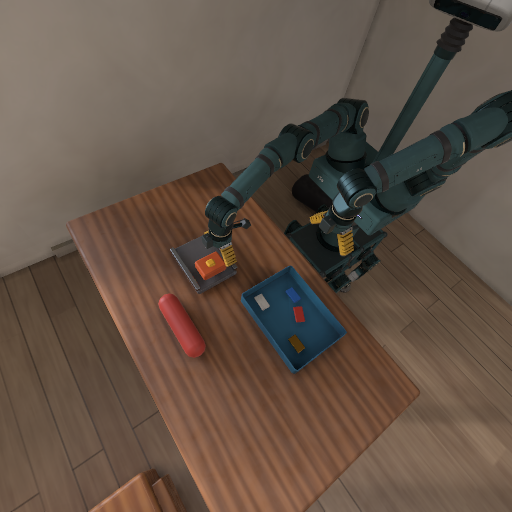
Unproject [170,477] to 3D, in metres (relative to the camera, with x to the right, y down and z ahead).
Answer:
(-0.380, 0.984, 1.375)

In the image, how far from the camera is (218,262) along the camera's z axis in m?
1.055

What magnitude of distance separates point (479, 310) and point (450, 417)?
0.778 meters

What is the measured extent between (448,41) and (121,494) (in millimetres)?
1800

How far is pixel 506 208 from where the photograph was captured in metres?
1.887

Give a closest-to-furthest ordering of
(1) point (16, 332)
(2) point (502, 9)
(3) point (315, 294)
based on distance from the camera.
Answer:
(2) point (502, 9)
(3) point (315, 294)
(1) point (16, 332)

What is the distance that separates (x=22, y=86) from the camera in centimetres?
119.5

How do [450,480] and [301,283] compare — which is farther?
[450,480]

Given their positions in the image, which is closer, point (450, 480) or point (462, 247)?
point (450, 480)

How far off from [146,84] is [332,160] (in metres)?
0.961

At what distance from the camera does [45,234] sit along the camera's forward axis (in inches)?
69.80

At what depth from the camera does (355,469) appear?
152.4 centimetres

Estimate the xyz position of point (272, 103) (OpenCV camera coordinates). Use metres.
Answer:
(0.110, -1.016, 2.062)

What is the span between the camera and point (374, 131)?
239.3 centimetres

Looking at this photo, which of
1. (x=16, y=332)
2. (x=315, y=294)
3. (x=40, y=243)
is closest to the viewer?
(x=315, y=294)

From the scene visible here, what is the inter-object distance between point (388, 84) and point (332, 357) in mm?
2003

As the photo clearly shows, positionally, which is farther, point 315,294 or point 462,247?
point 462,247

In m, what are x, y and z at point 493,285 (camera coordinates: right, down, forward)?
(1.665, 0.207, 2.170)

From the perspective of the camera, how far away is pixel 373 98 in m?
2.276

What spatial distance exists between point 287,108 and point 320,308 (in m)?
1.650

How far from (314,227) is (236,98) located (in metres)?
0.922

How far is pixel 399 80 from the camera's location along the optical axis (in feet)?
6.776

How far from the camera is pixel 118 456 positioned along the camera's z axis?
4.724 ft
